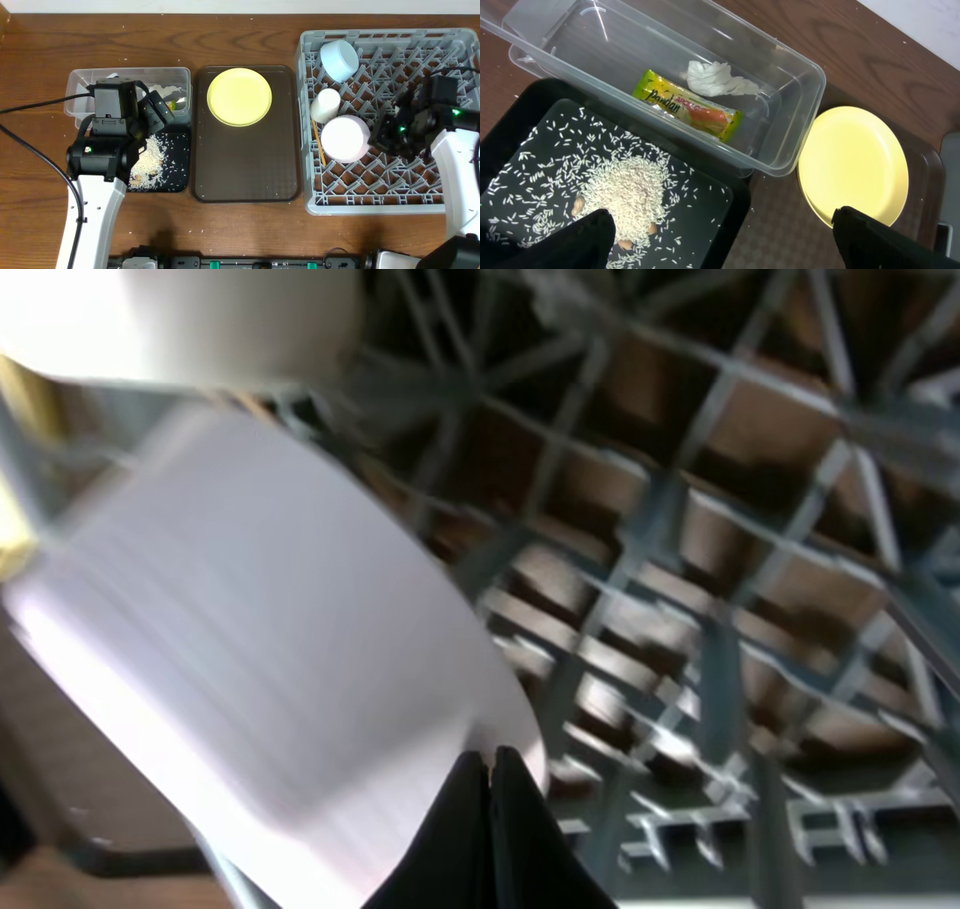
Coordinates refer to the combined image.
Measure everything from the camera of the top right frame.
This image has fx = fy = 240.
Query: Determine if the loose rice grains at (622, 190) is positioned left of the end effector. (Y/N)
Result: Y.
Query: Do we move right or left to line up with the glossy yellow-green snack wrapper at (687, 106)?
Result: Pretty sure it's left.
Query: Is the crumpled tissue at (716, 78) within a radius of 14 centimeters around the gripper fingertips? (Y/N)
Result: N.
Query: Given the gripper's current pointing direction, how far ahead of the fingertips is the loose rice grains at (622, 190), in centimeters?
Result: 15.6 centimeters.
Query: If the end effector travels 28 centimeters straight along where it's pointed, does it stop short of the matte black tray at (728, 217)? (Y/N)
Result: N.
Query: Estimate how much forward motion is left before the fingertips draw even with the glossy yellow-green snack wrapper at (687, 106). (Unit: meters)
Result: It's 0.222 meters.
